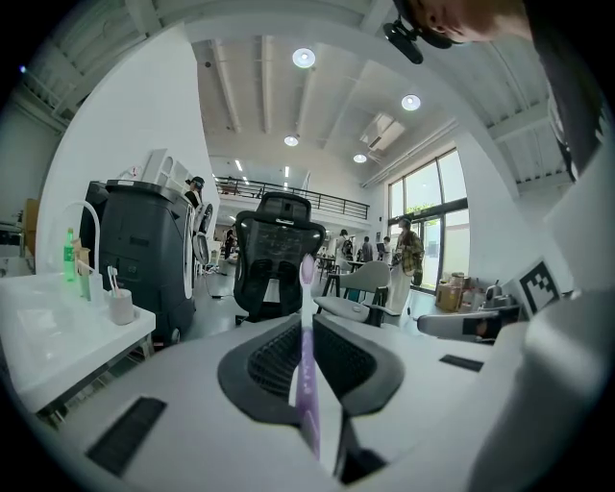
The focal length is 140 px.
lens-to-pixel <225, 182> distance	5.6 m
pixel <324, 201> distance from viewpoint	6.2 m
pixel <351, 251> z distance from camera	4.0 m
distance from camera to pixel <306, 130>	4.9 m
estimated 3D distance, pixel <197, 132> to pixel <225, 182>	4.0 m
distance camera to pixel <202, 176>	2.5 m
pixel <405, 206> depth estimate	4.9 m
